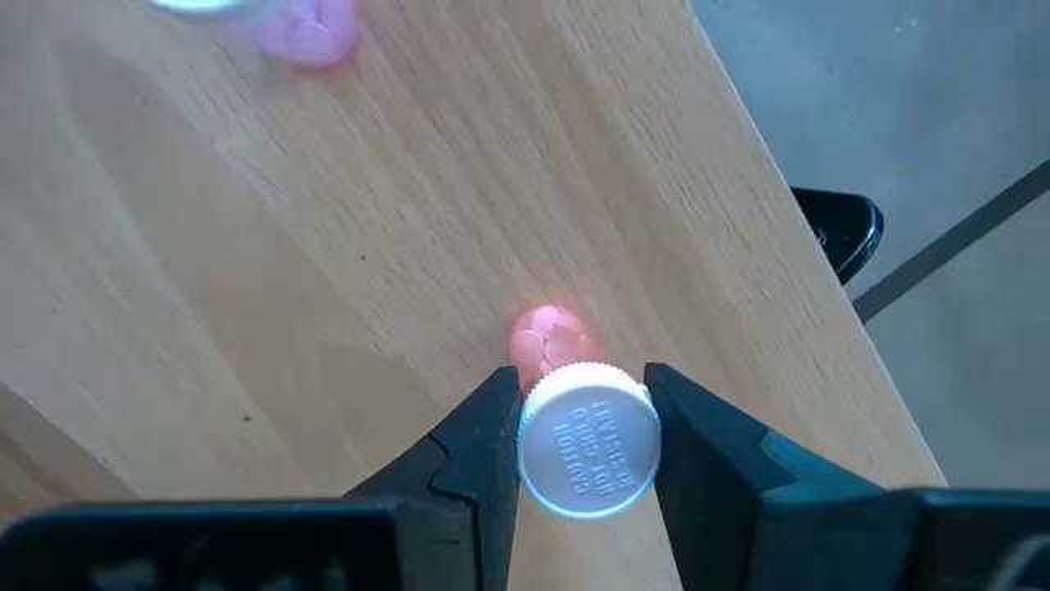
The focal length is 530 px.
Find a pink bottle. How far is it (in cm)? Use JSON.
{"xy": [552, 339], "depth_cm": 14.5}
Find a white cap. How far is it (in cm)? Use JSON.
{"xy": [588, 427], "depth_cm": 8.8}
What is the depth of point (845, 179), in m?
1.217
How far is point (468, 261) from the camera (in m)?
0.142
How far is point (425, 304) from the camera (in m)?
0.143
